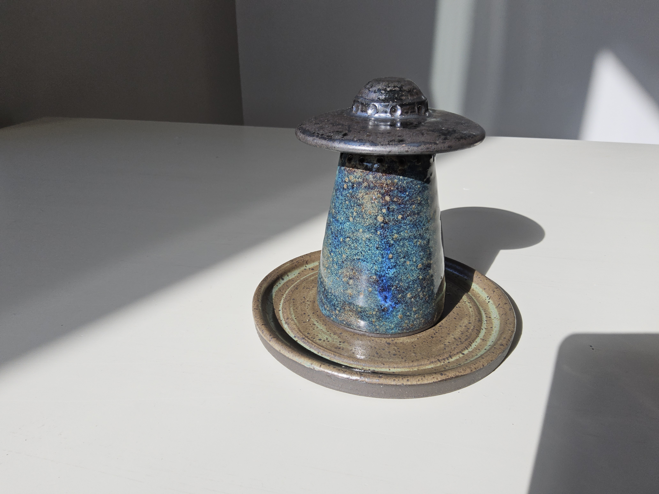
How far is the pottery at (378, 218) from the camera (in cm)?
23.1
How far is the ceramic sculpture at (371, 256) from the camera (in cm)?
23.1
